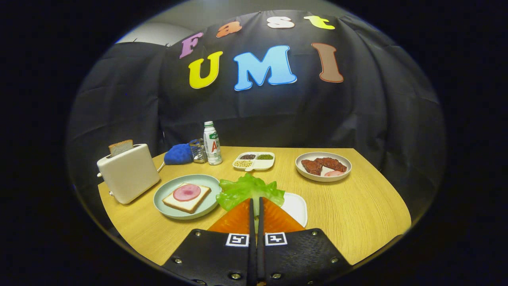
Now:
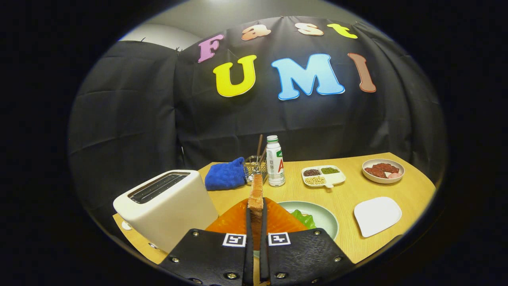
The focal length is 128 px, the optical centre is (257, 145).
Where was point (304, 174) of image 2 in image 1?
[240, 157]
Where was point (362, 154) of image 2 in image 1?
[318, 146]
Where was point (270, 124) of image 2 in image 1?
[226, 112]
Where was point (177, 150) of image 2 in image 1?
[159, 135]
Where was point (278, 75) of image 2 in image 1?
[237, 68]
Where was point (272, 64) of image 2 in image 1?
[234, 58]
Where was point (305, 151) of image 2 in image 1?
[254, 138]
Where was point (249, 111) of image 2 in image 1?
[211, 101]
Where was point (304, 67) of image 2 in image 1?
[261, 59]
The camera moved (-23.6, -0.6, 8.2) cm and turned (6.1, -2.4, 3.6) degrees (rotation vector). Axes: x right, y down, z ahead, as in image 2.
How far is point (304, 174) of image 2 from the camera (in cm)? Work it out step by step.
Same point in image 1: (240, 157)
Lens distortion: too large to triangulate
Depth ≈ 47.5 cm
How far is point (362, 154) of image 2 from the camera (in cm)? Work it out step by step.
Same point in image 1: (318, 146)
Lens distortion: too large to triangulate
Depth ≈ 54.0 cm
